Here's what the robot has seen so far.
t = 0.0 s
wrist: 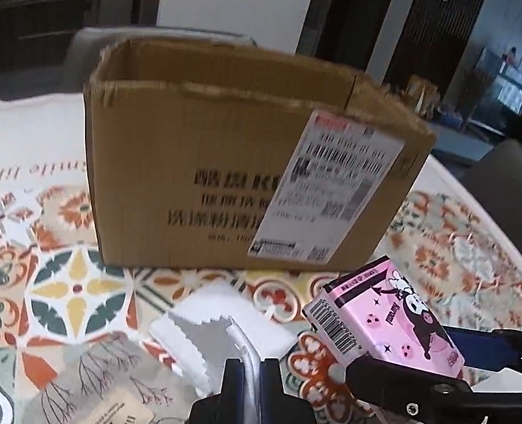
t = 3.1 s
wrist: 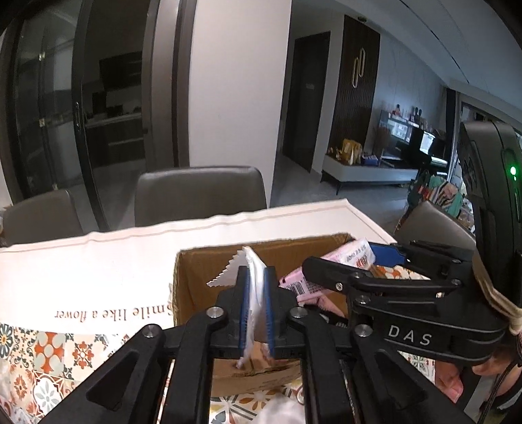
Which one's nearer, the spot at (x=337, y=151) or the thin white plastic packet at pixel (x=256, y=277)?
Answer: The thin white plastic packet at pixel (x=256, y=277)
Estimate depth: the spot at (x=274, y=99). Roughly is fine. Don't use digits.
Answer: One thousand one hundred eighty-eight millimetres
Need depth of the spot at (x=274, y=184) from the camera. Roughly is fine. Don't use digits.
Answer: Two thousand four hundred thirty-eight millimetres
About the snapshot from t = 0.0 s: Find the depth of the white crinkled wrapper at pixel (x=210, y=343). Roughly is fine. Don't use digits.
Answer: Two hundred twenty millimetres
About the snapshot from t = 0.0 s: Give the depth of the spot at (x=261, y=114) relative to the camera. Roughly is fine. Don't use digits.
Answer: One hundred ninety-five millimetres
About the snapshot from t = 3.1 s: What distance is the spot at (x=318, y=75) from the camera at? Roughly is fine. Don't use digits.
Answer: Two thousand three hundred twelve millimetres
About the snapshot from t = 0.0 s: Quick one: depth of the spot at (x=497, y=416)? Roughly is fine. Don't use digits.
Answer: Seventy-four millimetres
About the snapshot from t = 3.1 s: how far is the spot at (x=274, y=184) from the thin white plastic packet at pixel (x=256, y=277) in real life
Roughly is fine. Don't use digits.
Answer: Two thousand three hundred fifty-six millimetres
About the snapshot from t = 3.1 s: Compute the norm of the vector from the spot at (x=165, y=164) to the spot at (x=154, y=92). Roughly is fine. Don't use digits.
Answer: Four hundred ninety-eight millimetres
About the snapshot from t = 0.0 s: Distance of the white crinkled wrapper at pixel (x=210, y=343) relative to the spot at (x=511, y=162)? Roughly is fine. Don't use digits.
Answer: Six hundred forty-three millimetres
